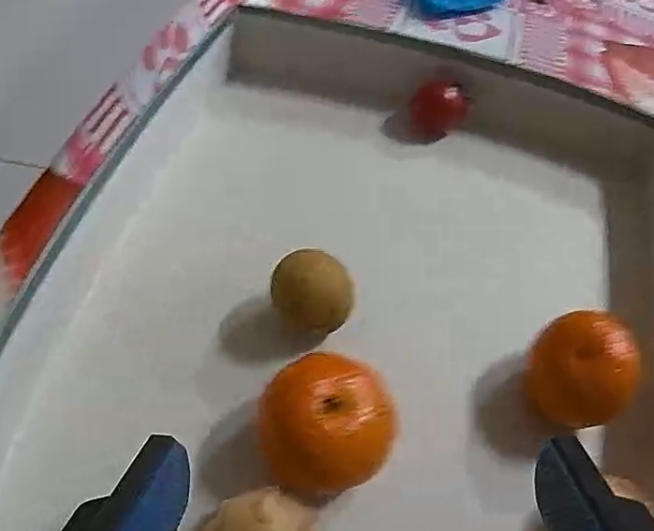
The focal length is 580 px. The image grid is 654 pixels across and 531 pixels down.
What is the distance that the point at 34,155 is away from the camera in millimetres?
1008

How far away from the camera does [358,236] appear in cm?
21.5

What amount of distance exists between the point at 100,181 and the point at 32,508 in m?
0.110

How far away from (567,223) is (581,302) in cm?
3.9

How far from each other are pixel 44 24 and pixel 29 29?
43mm

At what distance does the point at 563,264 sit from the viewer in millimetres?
212

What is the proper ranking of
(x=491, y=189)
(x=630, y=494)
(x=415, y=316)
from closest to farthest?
(x=630, y=494) < (x=415, y=316) < (x=491, y=189)

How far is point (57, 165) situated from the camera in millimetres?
196

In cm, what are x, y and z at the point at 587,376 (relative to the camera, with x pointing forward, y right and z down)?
(15.3, 7.5, 3.2)

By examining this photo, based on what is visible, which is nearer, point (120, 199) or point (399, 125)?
point (120, 199)

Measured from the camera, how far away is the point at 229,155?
0.237 metres

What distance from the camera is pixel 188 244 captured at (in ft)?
0.690

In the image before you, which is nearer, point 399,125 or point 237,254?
point 237,254

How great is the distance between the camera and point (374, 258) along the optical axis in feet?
0.687

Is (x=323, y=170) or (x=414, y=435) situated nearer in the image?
(x=414, y=435)

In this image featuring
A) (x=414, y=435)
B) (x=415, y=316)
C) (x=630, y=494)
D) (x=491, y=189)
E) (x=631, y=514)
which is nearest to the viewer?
(x=631, y=514)

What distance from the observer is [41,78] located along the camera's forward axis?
114.6 centimetres

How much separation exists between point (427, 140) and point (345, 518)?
6.35 inches

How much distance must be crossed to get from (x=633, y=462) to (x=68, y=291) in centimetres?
19.8

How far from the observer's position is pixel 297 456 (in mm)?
141

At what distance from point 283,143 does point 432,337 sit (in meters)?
0.106

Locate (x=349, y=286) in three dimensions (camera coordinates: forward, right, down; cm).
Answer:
(17.6, 0.7, 0.6)

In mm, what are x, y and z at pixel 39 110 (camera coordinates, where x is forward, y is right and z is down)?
(1084, -609, -331)
